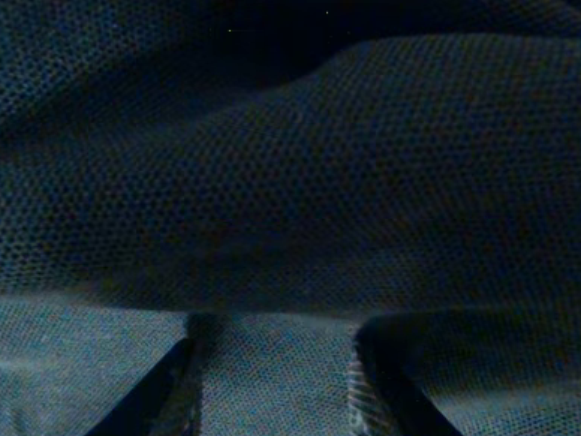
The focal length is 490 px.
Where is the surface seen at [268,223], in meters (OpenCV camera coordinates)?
(-0.003, 0.001, 0.070)

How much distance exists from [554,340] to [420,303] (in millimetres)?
28

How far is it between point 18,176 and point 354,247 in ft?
0.166

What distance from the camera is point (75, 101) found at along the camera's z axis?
7.3cm

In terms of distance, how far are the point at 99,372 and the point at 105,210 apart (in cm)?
5.6

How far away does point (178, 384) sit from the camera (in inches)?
2.98

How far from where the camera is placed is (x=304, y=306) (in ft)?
0.273

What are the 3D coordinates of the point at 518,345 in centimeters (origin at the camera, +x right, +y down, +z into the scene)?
(4.2, 2.4, 9.2)

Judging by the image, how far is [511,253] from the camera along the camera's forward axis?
7.9 centimetres

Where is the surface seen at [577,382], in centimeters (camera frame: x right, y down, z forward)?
(5.5, 3.2, 9.6)

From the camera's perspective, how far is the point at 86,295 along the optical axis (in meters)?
0.074

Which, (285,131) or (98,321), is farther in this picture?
(98,321)

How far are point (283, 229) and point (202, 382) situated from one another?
51 millimetres

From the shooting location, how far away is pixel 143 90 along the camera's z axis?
75mm

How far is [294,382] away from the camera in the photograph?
10.6 centimetres

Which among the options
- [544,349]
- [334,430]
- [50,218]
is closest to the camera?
[50,218]

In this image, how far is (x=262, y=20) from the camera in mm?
76

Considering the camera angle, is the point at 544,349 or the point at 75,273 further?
the point at 544,349

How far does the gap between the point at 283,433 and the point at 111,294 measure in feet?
0.192

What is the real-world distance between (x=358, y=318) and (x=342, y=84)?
0.041 meters

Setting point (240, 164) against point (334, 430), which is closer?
point (240, 164)

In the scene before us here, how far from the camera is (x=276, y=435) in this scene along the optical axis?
113 mm

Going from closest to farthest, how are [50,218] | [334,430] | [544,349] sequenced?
[50,218] → [544,349] → [334,430]
